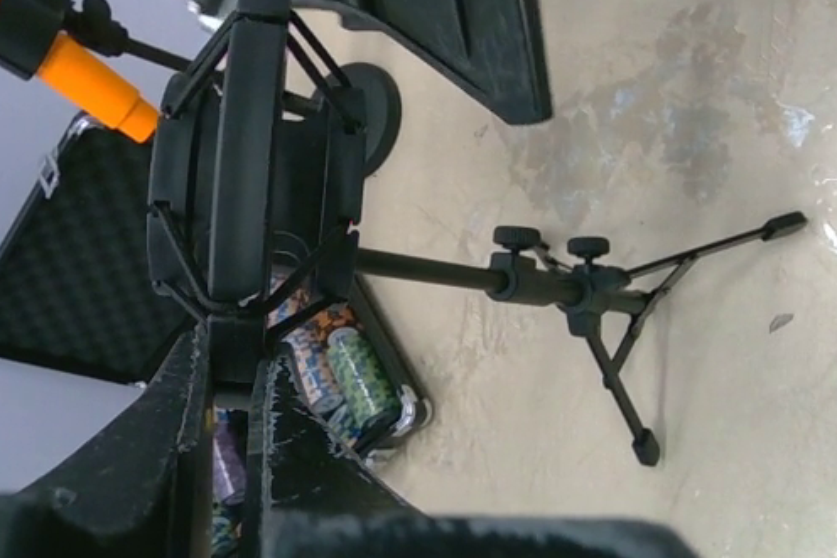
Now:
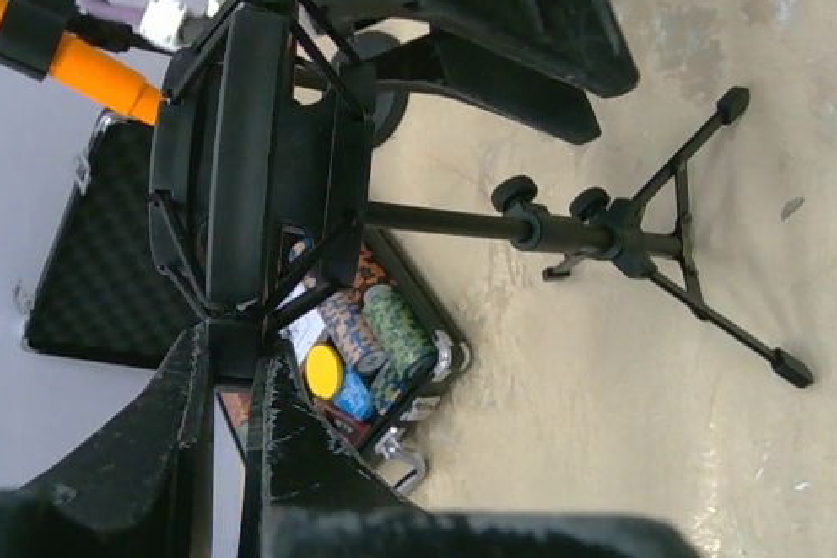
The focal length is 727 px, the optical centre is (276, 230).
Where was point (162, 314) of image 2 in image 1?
[109, 322]
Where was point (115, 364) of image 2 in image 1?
[51, 369]
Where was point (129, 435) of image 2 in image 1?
on the gripper
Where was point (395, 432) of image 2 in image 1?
hidden
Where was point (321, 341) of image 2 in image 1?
hidden
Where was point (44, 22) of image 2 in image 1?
[38, 18]
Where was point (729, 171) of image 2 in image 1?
[722, 274]
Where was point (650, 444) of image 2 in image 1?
hidden
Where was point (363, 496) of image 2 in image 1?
on the gripper
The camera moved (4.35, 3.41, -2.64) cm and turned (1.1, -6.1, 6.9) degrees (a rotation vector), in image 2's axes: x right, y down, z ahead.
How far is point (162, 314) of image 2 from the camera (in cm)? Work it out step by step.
Same point in image 1: (109, 322)
Lens distortion: small
Without the rotation = (109, 322) rotated by (-1.1, 6.1, -6.9) degrees = (201, 349)
Disparity in x = 201 − 162 = 39 px
Pixels from centre = 201 − 276 = -75 px
Depth = (focal length × move right − pixels from centre × move ahead) / disparity = (727 × 4.35 − (-75) × (-2.64)) / 39 = (3162.45 − 198) / 39 = 2964.45 / 39 = 76.0 cm
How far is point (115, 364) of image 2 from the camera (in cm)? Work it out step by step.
Same point in image 1: (51, 369)
Lens distortion: small
Without the rotation = (51, 369) rotated by (-1.1, 6.1, -6.9) degrees = (151, 401)
Disparity in y = 401 − 364 = 37 px
Pixels from centre = 401 − 230 = 171 px
Depth = (focal length × move down − pixels from centre × move ahead) / disparity = (727 × 3.41 − 171 × (-2.64)) / 37 = (2479.07 − (-451.44)) / 37 = 2930.51 / 37 = 79.2 cm
